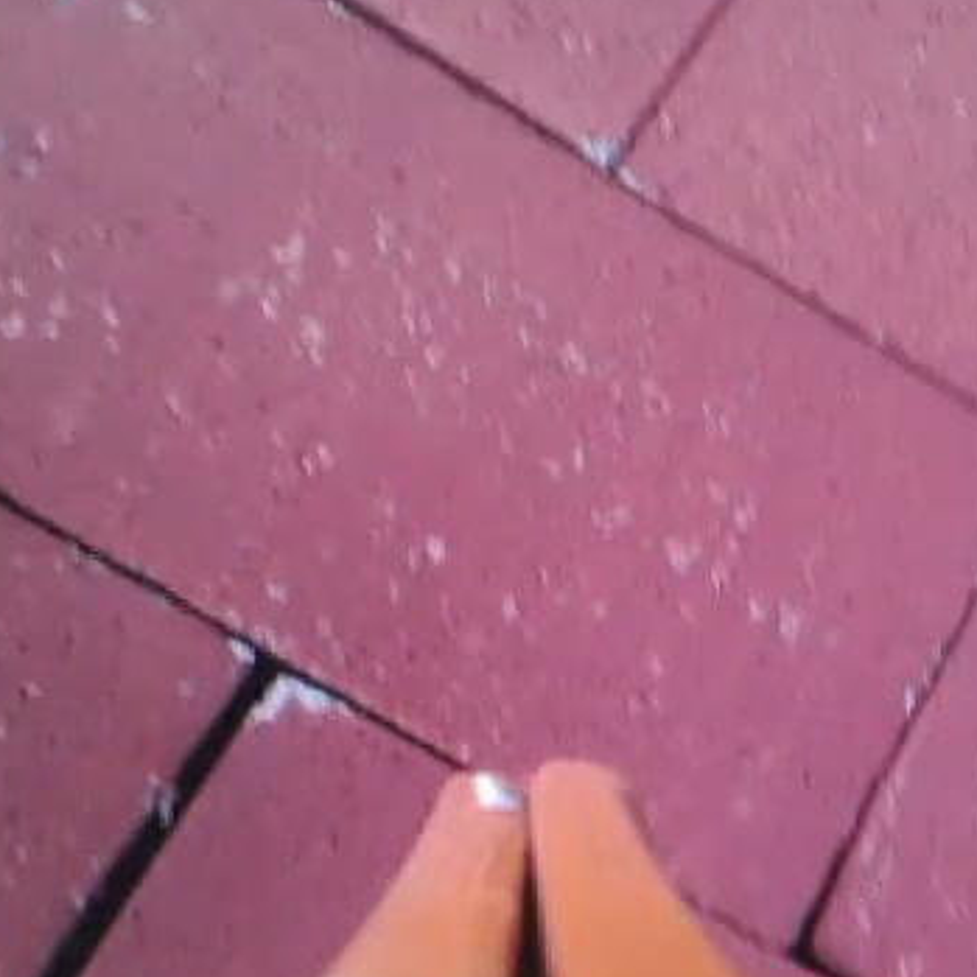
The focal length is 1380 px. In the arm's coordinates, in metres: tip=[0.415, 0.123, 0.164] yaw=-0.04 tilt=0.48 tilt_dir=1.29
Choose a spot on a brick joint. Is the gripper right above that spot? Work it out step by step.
Brick joint: pixel (354, 706)
Going straight down, the gripper lands at: (429, 758)
Error right in the picture ≈ -0.014 m
Error up in the picture ≈ 0.009 m
Picture right, in the arm's axes = (cos(yaw), sin(yaw)) = (cos(-0.04), sin(-0.04)) = (0.999, -0.040)
Picture up, in the arm's axes = (-sin(yaw), cos(yaw)) = (0.040, 0.999)
Move = error right × picture right + error up × picture up = -0.014 × (0.999, -0.040) + 0.009 × (0.040, 0.999) = (-0.014, 0.010) m
Goal = tip + move = (0.415, 0.123) + (-0.014, 0.010) = (0.401, 0.133) m
Distance to move = √((-0.014)² + 0.010²) = 0.017 m
Lined up (within 0.02 m)? 0.017 < 0.02, so yes
